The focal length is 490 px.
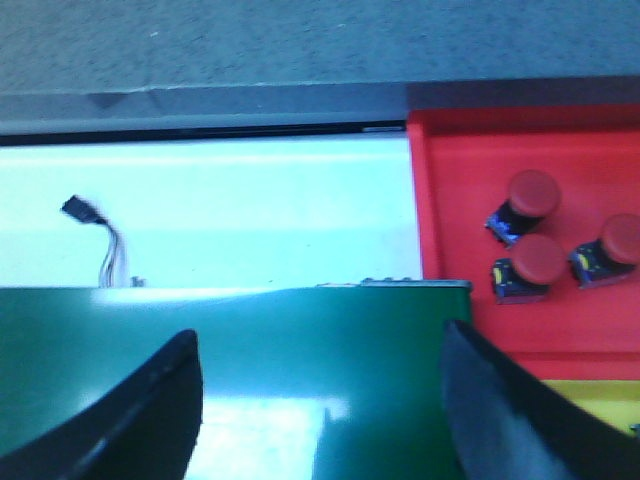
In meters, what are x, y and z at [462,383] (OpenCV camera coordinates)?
(0.028, 0.031, 0.099)

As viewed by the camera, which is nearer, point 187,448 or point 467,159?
point 187,448

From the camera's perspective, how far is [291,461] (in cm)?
31.5

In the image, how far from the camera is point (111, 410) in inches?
3.16

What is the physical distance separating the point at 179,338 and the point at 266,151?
15.38 inches

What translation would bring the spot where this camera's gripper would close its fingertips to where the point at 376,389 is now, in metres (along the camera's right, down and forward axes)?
(0.034, 0.074, 0.209)

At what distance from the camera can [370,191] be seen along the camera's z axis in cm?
45.5

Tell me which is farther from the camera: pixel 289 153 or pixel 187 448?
pixel 289 153

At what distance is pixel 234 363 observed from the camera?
341 millimetres

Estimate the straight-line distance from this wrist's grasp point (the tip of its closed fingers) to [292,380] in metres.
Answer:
0.228

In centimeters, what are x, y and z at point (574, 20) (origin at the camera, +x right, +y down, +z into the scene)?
(20.0, -16.6, 39.4)

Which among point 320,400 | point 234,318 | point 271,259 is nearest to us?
point 320,400

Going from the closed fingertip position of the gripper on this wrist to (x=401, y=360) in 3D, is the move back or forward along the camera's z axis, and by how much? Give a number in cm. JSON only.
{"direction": "forward", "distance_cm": 21.4}

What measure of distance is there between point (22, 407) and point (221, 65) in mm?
296

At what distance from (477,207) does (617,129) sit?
0.145 metres

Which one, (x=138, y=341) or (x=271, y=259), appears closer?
(x=138, y=341)

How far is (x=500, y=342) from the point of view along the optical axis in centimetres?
39.0

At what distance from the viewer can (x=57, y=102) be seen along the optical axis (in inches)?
16.77

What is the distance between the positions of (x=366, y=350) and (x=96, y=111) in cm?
31.2

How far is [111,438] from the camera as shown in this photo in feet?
0.235

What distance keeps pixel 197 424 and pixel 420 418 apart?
0.242 meters

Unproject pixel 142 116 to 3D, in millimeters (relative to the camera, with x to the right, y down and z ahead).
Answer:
(-162, -101, 441)

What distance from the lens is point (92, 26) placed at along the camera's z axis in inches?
17.19

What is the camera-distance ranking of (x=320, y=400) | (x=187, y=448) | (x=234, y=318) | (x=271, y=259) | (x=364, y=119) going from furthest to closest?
(x=364, y=119)
(x=271, y=259)
(x=234, y=318)
(x=320, y=400)
(x=187, y=448)

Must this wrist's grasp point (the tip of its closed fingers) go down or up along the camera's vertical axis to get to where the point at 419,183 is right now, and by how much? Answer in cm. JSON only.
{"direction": "up", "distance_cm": 7.1}

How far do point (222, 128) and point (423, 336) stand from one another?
29.1 cm

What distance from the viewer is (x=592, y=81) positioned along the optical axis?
1.248ft
